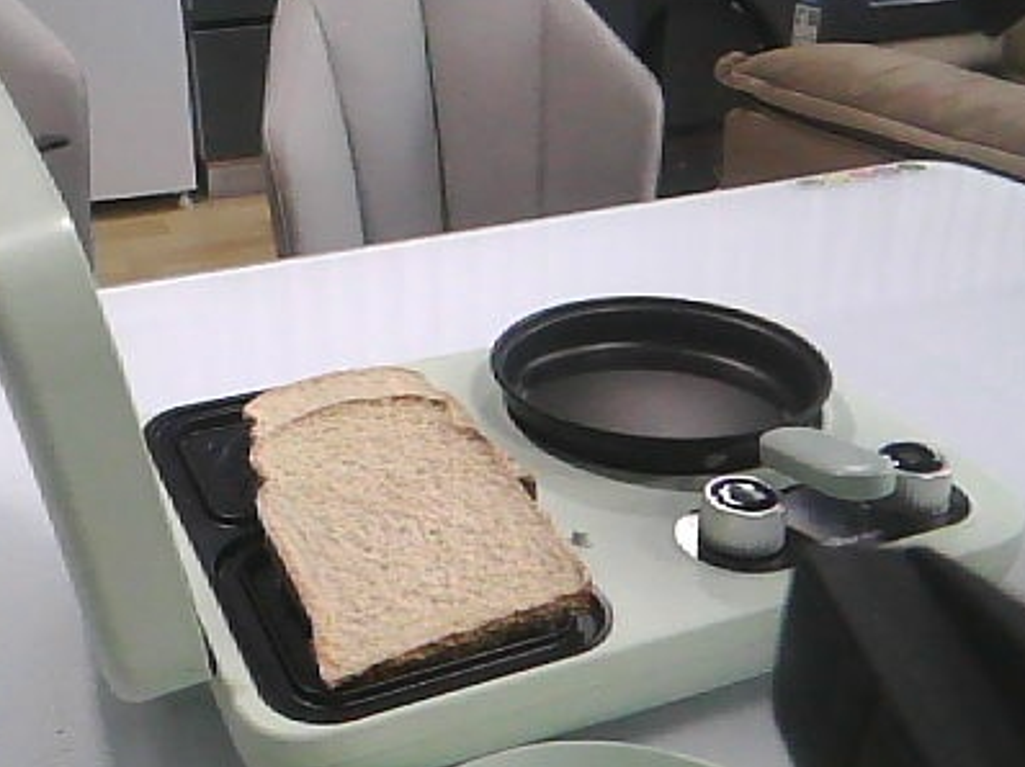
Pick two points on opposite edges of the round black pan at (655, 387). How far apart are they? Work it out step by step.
Physical span ≈ 15.5 cm
Opposite edges: (493, 372), (824, 399)
Span in pixels = √((824 − 493)² + (399 − 372)²) = 332 px
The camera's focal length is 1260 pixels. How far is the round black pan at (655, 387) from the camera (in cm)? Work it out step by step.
Depth = focal length × physical span / span in pixels = 1260 × 15.5 / 332 = 58.8 cm
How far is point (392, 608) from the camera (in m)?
0.457
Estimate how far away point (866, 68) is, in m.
1.814
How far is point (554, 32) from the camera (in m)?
1.485
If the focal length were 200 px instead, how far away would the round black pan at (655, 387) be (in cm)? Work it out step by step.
Depth = focal length × physical span / span in pixels = 200 × 15.5 / 332 = 9.3 cm
